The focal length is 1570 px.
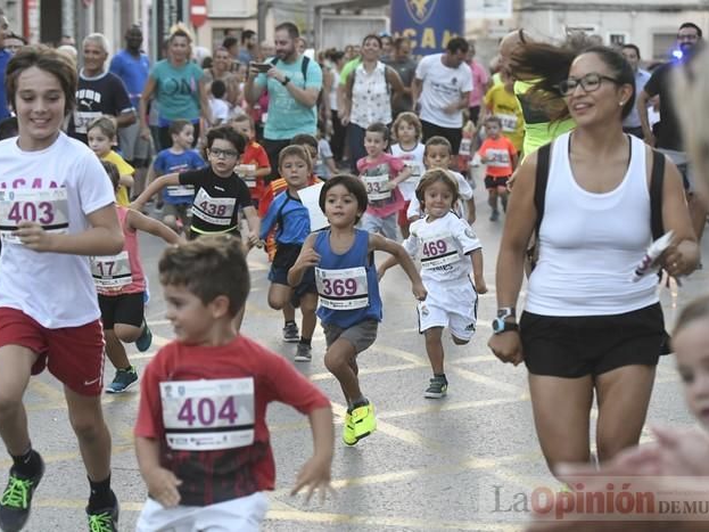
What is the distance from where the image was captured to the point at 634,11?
143ft

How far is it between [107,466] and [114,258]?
3.26 metres

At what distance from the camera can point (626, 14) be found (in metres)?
43.6

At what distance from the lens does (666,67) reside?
40.4ft

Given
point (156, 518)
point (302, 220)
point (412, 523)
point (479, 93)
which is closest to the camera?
point (156, 518)

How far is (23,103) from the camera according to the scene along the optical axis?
5.68m

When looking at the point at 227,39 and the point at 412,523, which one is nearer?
the point at 412,523

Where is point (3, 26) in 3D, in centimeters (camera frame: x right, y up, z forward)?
(-303, 206, 1354)

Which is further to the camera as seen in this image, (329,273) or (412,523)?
(329,273)

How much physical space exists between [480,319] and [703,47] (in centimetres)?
908

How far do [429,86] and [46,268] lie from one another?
12.2 m

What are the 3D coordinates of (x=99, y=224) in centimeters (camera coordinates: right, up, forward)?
(-91, 15, 560)

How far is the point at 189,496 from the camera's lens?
14.2ft

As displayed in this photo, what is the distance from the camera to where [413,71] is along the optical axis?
65.3 feet

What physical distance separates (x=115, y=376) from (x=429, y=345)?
183 centimetres

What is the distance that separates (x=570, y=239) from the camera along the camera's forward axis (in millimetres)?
5058

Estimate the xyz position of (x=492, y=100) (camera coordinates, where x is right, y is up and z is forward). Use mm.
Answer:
(1600, 1917, 18177)

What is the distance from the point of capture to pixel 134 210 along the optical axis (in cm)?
898

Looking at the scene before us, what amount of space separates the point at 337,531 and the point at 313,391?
1.89 metres

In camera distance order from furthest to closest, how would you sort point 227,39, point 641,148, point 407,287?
1. point 227,39
2. point 407,287
3. point 641,148

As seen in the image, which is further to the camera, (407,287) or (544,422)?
(407,287)

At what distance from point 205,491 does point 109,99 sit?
11.2 meters

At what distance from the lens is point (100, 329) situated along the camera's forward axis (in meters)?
5.80
